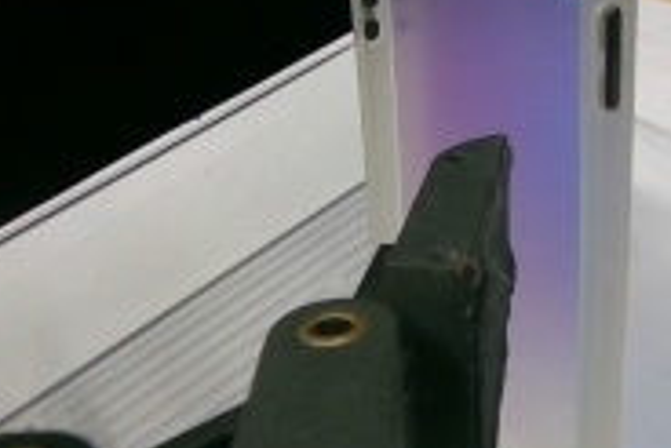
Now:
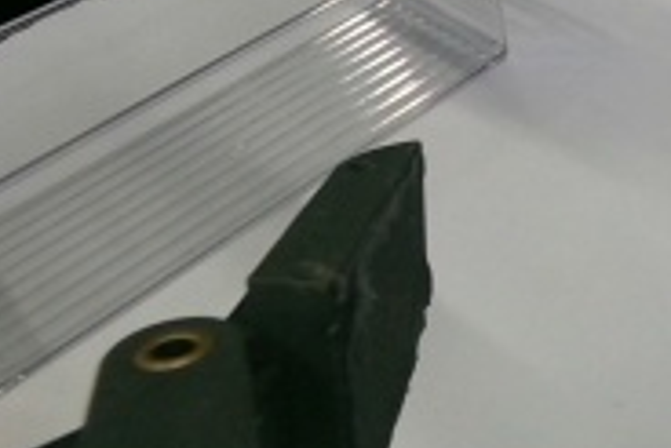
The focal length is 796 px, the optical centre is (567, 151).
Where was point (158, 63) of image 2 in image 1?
[257, 204]
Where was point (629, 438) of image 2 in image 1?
out of view
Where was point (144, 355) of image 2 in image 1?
on the gripper
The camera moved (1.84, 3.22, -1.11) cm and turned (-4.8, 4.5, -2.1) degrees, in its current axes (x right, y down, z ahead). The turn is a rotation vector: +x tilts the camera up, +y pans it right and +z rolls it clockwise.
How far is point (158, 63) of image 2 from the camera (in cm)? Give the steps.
Same point in image 1: (257, 204)
Lens distortion: small
Corrected for the turn = (257, 204) rotated by (4.8, -4.5, 2.1) degrees = (183, 125)
Shift in y = 125 - 63 = 62 px
Pixels from centre = 125 - 151 = -26 px
Depth = (focal length · move down - pixels from centre · move ahead) / shift = (796 · 3.22 - (-26) · (-1.11)) / 62 = (2563.12 - 28.86) / 62 = 2534.26 / 62 = 40.9 cm
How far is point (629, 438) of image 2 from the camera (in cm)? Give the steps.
Same point in image 1: out of view, so can't triangulate
Depth by eye ≈ 23.6 cm
